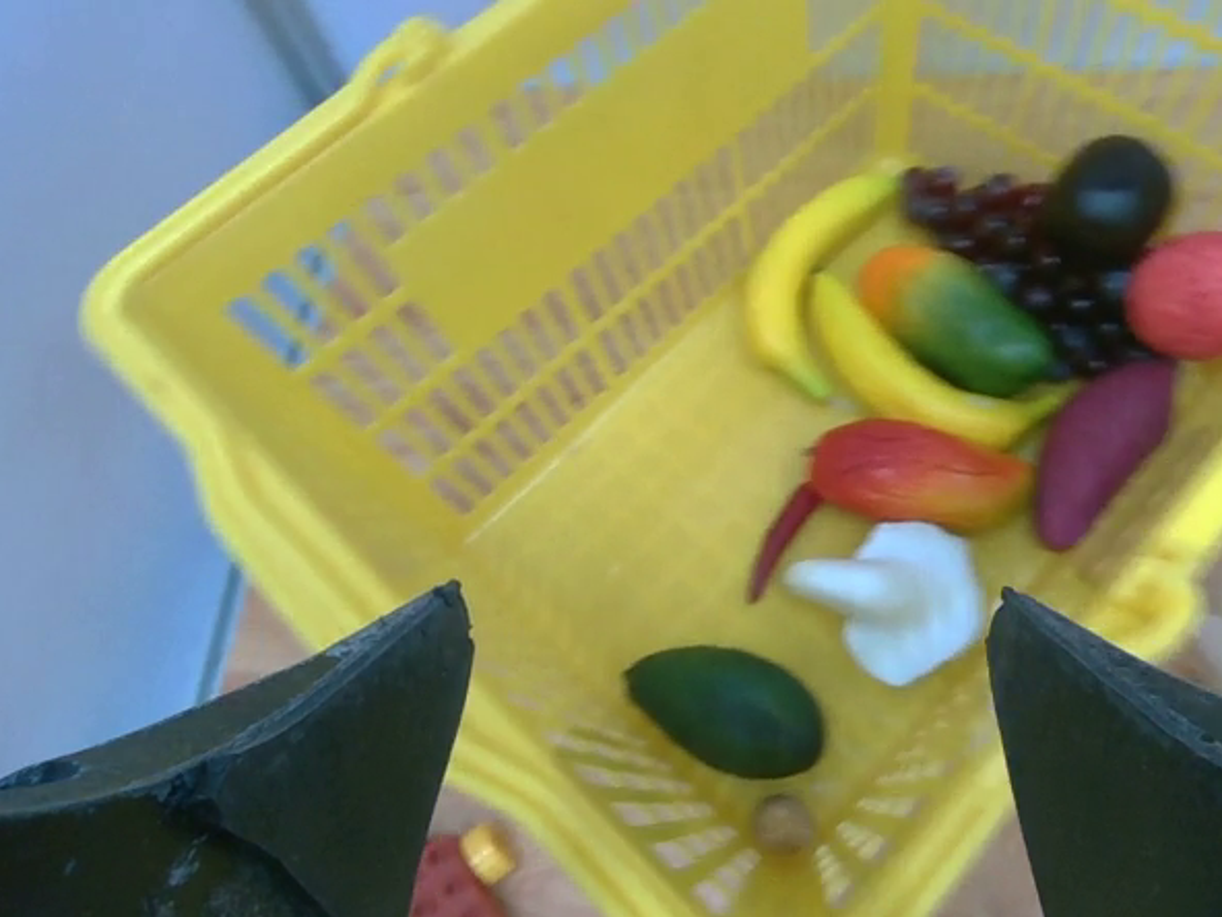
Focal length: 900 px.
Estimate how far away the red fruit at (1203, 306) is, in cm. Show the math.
Actual size: about 6.2 cm
Endpoints: (1203, 232), (1203, 358)
Size in the image = 358 - 232 = 126 px
Depth = focal length * actual size / size in the image = 900 * 6.2 / 126 = 44.3 cm
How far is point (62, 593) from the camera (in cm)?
44.3
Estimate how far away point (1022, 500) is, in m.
0.463
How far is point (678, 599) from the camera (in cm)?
47.3
